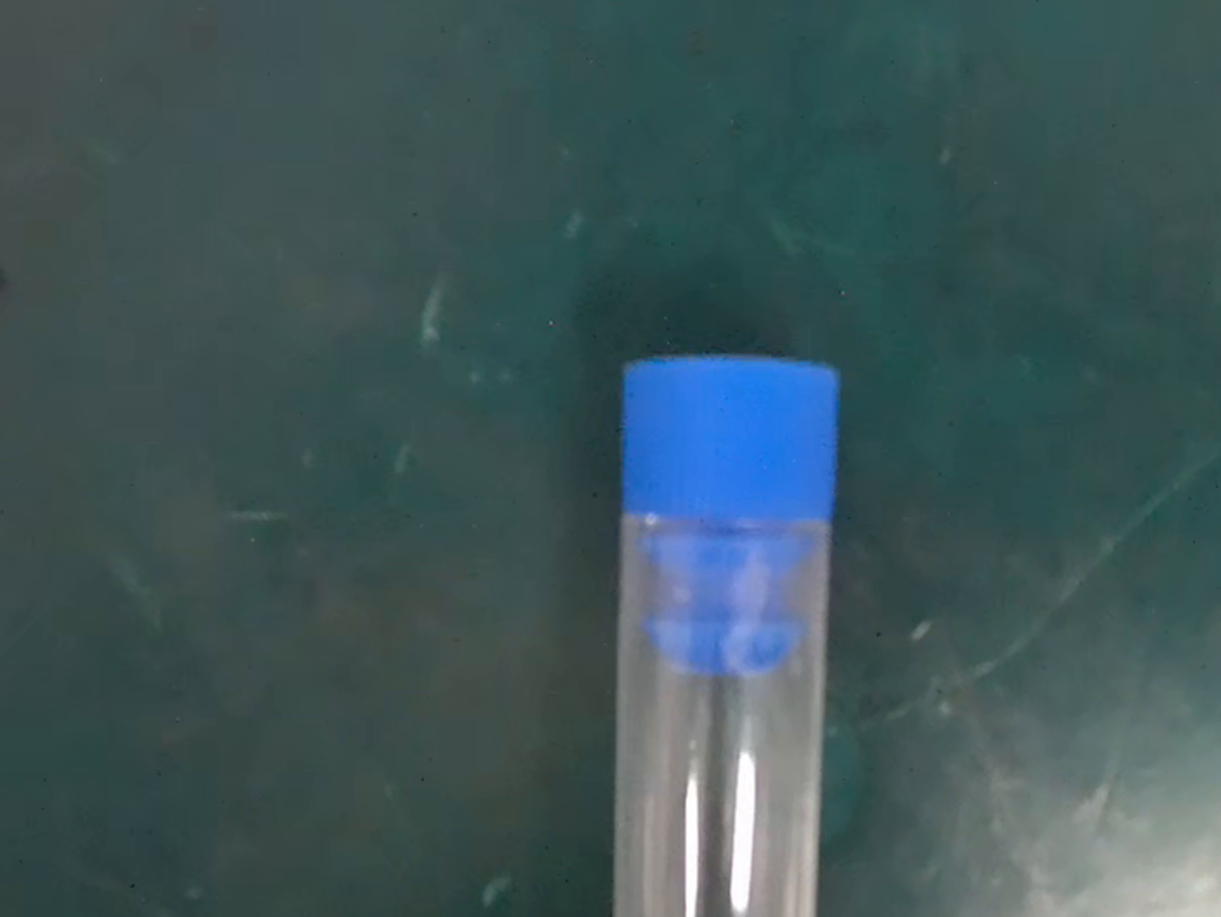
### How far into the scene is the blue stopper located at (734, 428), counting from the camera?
Close to 0.077 meters.

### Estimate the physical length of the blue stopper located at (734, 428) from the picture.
It comes to about 0.014 meters.

